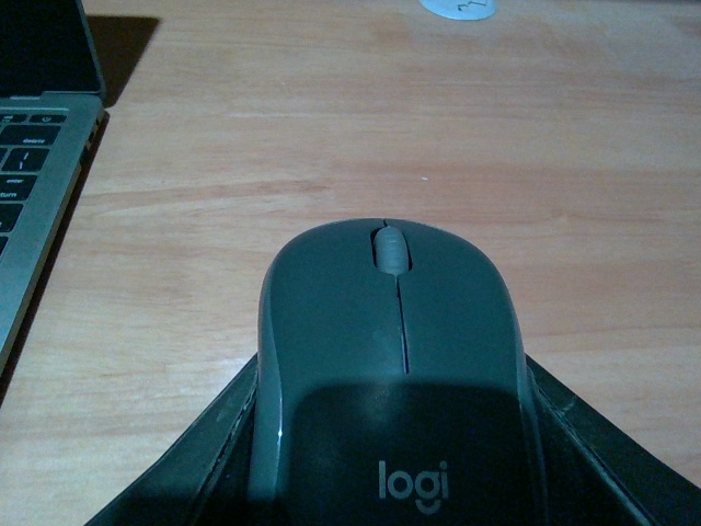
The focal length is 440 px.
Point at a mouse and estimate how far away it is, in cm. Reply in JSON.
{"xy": [395, 406], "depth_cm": 7.3}
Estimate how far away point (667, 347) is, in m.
0.19
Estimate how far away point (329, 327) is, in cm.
8.2
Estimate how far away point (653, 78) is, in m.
0.33
